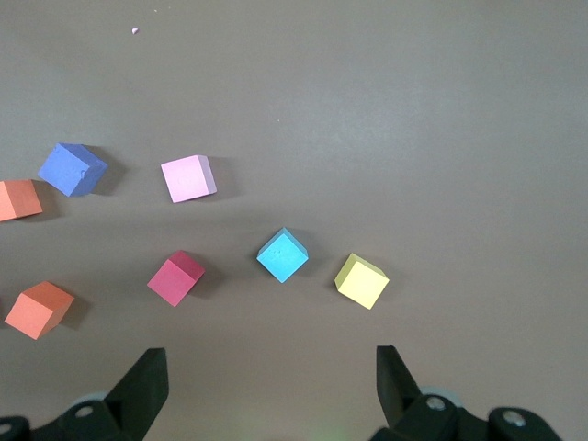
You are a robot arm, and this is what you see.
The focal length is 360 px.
Query: Sweeping the pink block at (188, 175) farther from the yellow block at (360, 280): fingers go on which side of the pink block at (188, 175), left or right, in the camera view?
Options: left | right
Result: right
Query: Which half of the picture would contain the pink block at (188, 175), left or right, after a flip that keeps the left and right edges where they are?
Options: right | left
Result: left
Query: Is the red-pink block at (180, 271) neither right of the centre nor in the exact middle of the photo?
Options: yes | no
Result: yes
Query: In OpenGL-style texture coordinates with v = 0 at the bottom of the image, which has the greater v, the pink block at (188, 175) or the yellow block at (360, 280)?
Options: the pink block | the yellow block
Result: the pink block
Query: If this photo were rotated 180 degrees, would the red-pink block at (180, 271) end up left of centre?
Options: yes | no
Result: no
